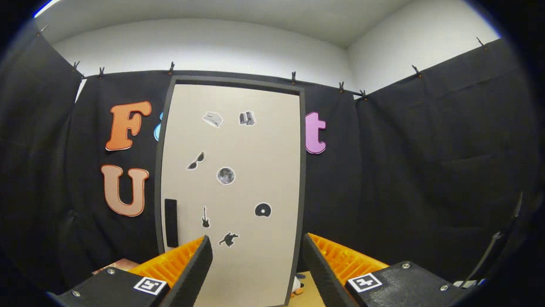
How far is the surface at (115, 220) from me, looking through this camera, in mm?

Roughly 741 mm.

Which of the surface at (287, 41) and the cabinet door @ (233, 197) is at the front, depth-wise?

The cabinet door @ (233, 197).

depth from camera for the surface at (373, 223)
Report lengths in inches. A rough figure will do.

Roughly 36 in.

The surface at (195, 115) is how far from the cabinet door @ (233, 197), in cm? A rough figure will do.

Roughly 24 cm.

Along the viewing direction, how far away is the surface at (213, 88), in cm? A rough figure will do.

Roughly 44 cm.

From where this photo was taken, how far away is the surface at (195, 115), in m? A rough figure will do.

Roughly 0.42 m.

